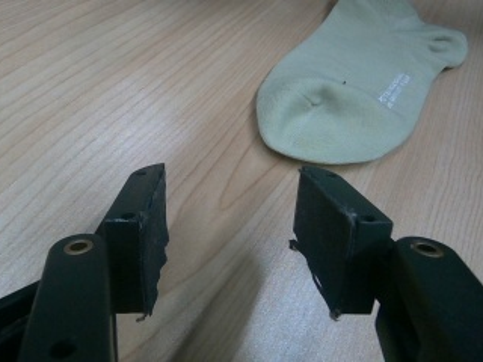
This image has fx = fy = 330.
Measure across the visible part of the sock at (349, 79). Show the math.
Actual size ≈ 7.7 cm
Edges: (301, 44), (414, 125)
Apparent size = √((414 − 301)² + (125 − 44)²) = 139 px
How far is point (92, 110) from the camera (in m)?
0.140
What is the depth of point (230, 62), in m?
0.176
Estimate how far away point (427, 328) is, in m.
0.051
